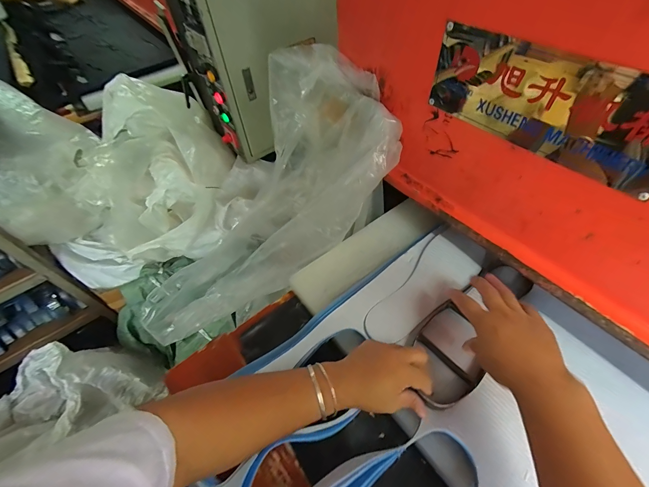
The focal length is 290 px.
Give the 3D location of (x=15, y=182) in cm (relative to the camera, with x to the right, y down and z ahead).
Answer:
(-77.2, -15.1, 72.8)

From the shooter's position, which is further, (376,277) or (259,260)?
(259,260)

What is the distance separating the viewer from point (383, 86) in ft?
1.598

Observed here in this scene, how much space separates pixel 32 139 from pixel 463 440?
1.135m

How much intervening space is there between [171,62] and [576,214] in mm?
1273

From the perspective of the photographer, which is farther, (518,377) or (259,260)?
(259,260)

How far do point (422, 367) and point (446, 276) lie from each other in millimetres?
172

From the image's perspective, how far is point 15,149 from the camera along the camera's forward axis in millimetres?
761

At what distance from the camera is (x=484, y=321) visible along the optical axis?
0.346 metres

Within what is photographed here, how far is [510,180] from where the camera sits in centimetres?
39.4

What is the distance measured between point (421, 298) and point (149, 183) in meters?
0.904

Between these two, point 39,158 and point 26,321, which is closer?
point 39,158

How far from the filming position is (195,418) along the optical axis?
0.976ft

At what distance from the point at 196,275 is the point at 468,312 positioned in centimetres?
54.3

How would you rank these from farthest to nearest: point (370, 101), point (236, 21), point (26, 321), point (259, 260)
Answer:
1. point (26, 321)
2. point (236, 21)
3. point (259, 260)
4. point (370, 101)

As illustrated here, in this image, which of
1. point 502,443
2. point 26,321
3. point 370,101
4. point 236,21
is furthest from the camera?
point 26,321

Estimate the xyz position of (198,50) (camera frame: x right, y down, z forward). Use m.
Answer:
(-0.337, -0.516, 0.781)

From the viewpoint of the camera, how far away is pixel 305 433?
0.374 m

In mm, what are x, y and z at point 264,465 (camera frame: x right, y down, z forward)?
(-79, 290, 380)

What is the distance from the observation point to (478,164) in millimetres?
424

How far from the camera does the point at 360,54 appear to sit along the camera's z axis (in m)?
0.506

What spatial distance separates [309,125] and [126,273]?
85.0 cm

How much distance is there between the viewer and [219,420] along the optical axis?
0.303 metres
